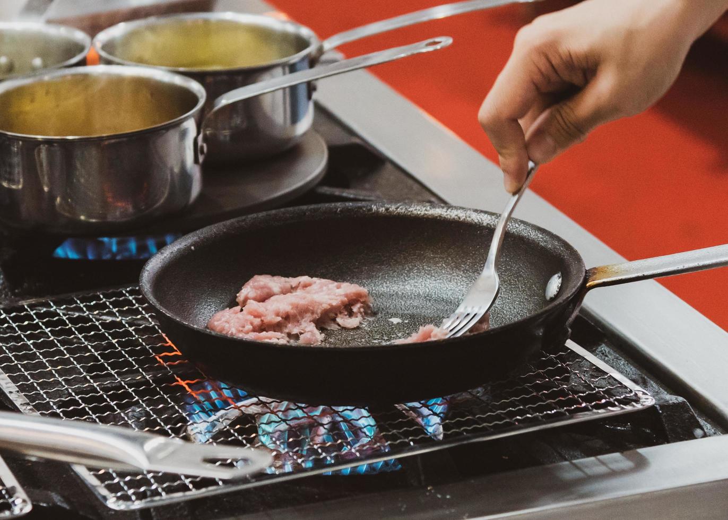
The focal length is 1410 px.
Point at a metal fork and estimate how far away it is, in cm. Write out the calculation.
Position in the image: (487, 275)
Edges: (457, 336), (533, 163)
Size in the image = √((533 − 457)² + (336 − 163)²) = 189 px
True size ≈ 11.4 cm
Depth = focal length × true size ÷ size in the image = 1410 × 11.4 ÷ 189 = 85.0 cm
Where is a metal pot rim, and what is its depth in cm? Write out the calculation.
Position in the image: (210, 16)
Edges: (95, 40), (317, 38)
Size in the image = √((317 − 95)² + (40 − 38)²) = 222 px
True size ≈ 18.2 cm
Depth = focal length × true size ÷ size in the image = 1410 × 18.2 ÷ 222 = 115.6 cm
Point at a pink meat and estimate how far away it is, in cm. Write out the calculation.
Position in the image: (292, 310)
Edges: (210, 318), (371, 302)
Size in the image = √((371 − 210)² + (318 − 302)²) = 162 px
True size ≈ 9.9 cm
Depth = focal length × true size ÷ size in the image = 1410 × 9.9 ÷ 162 = 86.2 cm
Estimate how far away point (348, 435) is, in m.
0.773
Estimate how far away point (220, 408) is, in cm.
78.3
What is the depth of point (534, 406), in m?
0.776
